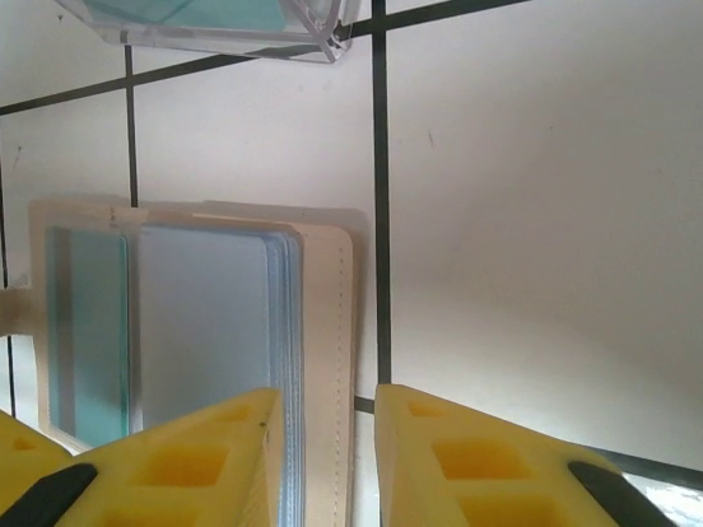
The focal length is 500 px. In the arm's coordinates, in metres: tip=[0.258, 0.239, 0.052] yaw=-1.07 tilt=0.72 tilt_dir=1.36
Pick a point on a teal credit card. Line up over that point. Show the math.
Teal credit card: at (87, 265)
Where the gripper would land: (416, 360)
Gap right in the image ≈ -0.130 m
Gap up in the image ≈ 0.020 m
Image right, in the arm's axes = (cos(yaw), sin(yaw)) = (cos(-1.07), sin(-1.07)) = (0.480, -0.877)
Image up, in the arm's axes = (-sin(yaw), cos(yaw)) = (0.877, 0.480)
Move = gap right × image right + gap up × image up = -0.130 × (0.480, -0.877) + 0.020 × (0.877, 0.480) = (-0.045, 0.124) m
Goal = tip + move = (0.258, 0.239) + (-0.045, 0.124) = (0.213, 0.363) m
Distance to move = √((-0.045)² + 0.124²) = 0.132 m
Lined up already (within 0.02 m)? 0.132 ≥ 0.02, so no
